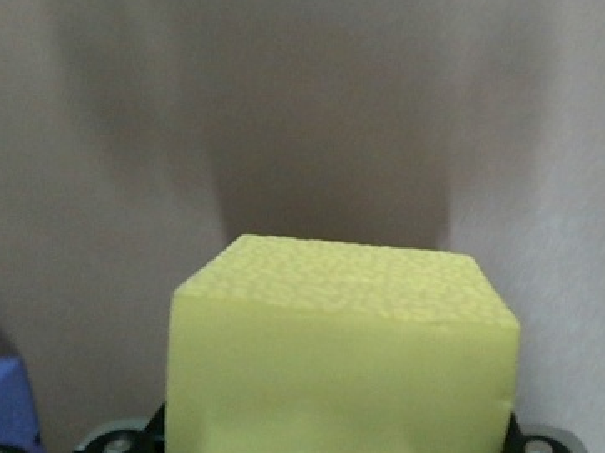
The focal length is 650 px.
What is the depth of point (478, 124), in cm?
19.4
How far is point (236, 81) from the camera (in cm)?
19.6
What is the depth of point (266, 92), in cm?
19.6
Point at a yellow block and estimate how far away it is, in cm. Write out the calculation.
Position in the image: (341, 388)
Endpoints: (167, 396), (512, 396)
Size in pixels = 512 - 167 = 345 px
Physical size ≈ 5.9 cm
Distance = focal length * physical size / size in pixels = 650 * 5.9 / 345 = 11.1 cm
